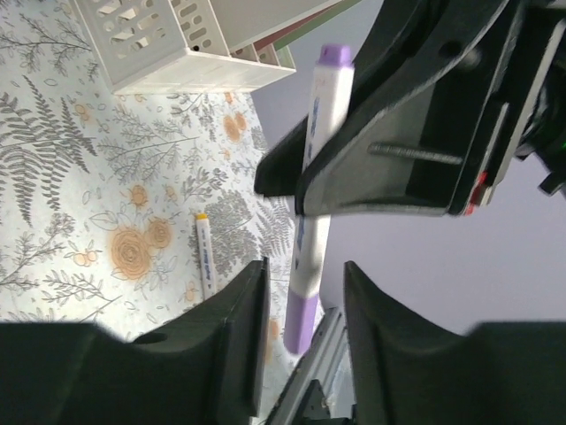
[request] lateral offset of the marker at column 332, row 74 from the gripper fingers? [m] Use a full sentence.
[reply] To line the gripper up with the marker at column 332, row 74, it needs to move 0.009 meters to the right.
[request] Looking down the gripper's axis, how far ahead of the tips is the marker at column 332, row 74? [m] Use a full sentence.
[reply] Along the tool axis, the marker at column 332, row 74 sits beyond the tool tip by 0.029 meters.
